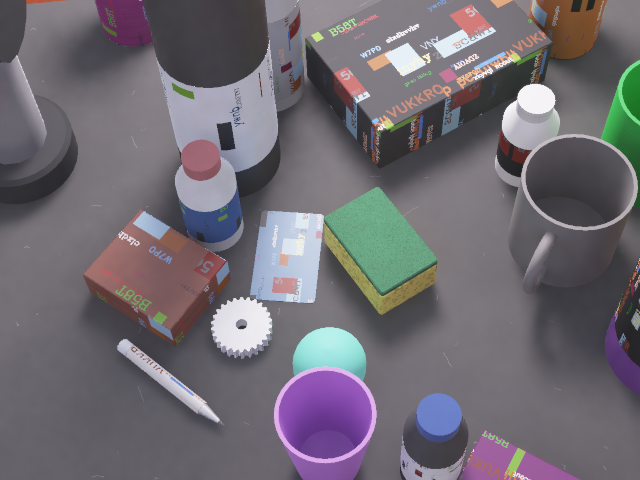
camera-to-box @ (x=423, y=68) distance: 97.0 cm
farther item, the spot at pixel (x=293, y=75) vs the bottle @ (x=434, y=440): the spot at pixel (x=293, y=75)
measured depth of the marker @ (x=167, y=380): 87.6 cm
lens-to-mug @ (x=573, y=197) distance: 95.7 cm
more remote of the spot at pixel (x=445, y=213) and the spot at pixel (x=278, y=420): the spot at pixel (x=445, y=213)
